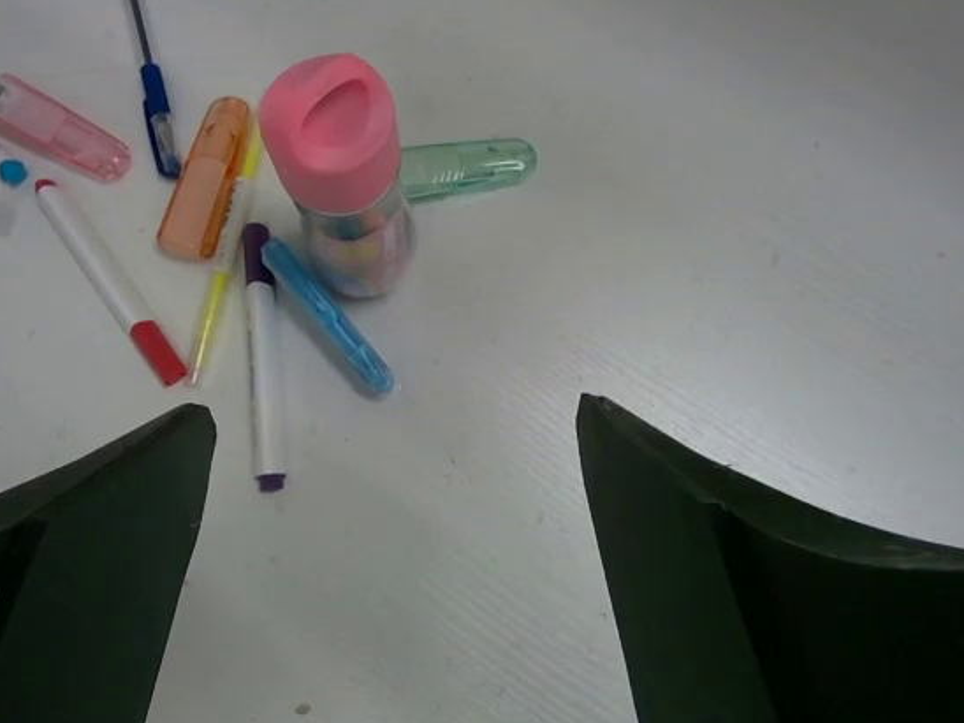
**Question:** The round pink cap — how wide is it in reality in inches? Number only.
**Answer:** 1.6

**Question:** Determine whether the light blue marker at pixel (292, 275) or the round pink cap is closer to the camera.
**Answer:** round pink cap

